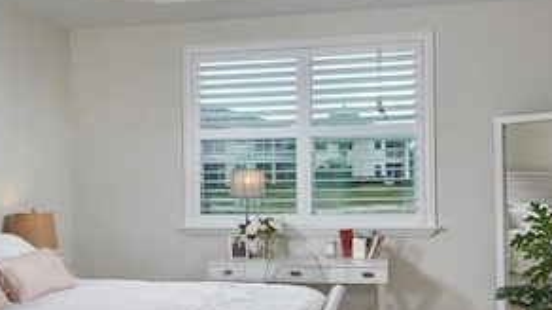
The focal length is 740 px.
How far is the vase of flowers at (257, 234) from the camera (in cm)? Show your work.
Endpoints: (260, 216), (260, 257)
Real size ~ 30.6 cm
Apparent size = 257 - 216 = 41 px
Depth = focal length * real size / apparent size = 740 * 30.6 / 41 = 552.3 cm
